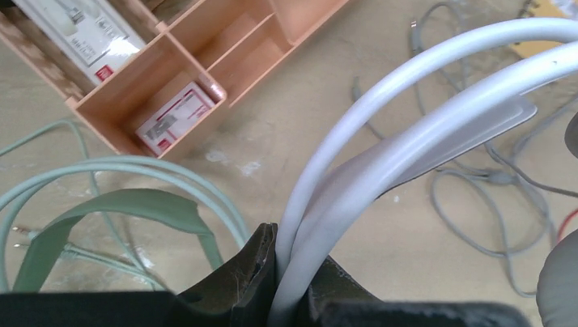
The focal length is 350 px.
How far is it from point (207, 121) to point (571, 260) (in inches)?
9.63

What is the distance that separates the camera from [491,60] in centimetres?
38.6

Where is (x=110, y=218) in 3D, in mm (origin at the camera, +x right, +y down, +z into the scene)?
(-164, 51, 326)

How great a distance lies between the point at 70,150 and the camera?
0.322 m

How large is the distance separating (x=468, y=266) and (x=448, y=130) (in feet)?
1.207

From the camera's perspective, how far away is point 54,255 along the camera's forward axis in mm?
241

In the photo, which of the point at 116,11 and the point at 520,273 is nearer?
the point at 116,11

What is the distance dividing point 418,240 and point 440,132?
1.074 ft

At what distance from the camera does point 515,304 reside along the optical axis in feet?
1.260

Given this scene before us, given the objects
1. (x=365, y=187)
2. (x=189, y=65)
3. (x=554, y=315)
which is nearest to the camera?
(x=365, y=187)

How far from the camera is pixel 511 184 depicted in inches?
15.23

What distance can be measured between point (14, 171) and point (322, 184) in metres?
0.327

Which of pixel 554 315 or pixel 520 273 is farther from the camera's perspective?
pixel 520 273

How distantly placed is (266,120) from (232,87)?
46 mm

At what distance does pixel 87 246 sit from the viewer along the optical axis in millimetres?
322

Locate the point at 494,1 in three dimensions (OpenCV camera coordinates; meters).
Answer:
(0.237, -0.187, 0.389)

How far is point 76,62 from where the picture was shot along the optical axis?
288mm

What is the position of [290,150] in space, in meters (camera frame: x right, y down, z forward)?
(0.002, -0.012, 0.352)

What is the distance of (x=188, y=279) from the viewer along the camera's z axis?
0.335m

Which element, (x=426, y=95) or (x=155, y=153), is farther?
(x=426, y=95)

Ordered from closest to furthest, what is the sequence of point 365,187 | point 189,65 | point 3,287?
1. point 365,187
2. point 189,65
3. point 3,287

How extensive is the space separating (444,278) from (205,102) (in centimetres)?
31.2

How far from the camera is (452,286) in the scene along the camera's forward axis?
374mm
